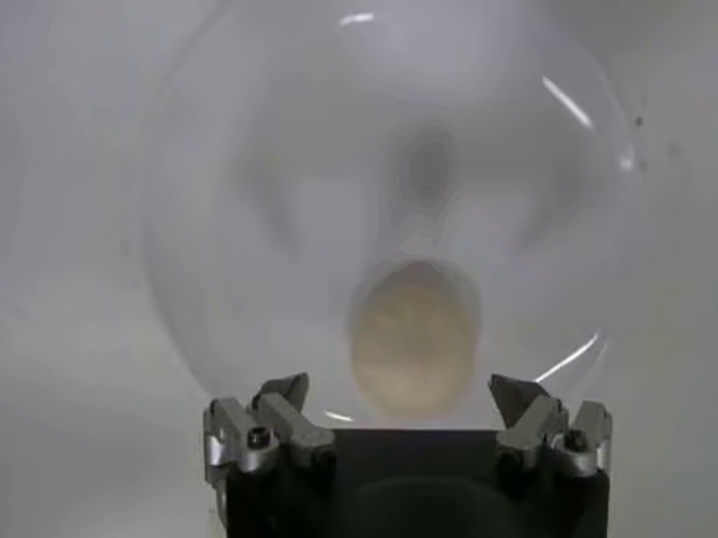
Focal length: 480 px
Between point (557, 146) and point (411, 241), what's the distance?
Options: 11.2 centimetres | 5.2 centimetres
11.2 centimetres
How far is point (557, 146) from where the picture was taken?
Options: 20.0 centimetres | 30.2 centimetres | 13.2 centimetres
30.2 centimetres
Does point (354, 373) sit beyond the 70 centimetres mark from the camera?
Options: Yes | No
No
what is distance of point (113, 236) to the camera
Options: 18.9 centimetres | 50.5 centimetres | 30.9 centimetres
30.9 centimetres
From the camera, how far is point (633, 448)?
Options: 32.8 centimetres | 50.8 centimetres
32.8 centimetres
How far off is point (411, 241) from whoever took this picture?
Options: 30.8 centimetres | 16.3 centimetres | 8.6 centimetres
30.8 centimetres
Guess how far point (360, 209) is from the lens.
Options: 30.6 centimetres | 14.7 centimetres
30.6 centimetres
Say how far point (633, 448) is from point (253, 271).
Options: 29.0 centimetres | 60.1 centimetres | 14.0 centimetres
29.0 centimetres
